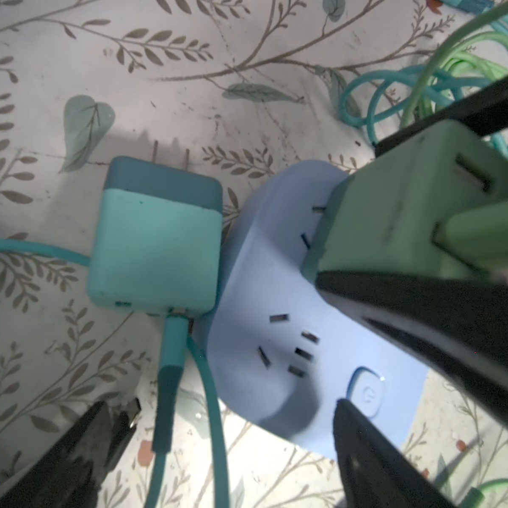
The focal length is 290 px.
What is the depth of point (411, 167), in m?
0.071
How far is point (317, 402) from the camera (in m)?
0.105
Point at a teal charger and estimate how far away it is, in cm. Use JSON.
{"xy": [157, 246], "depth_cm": 9.2}
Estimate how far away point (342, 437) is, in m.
0.087
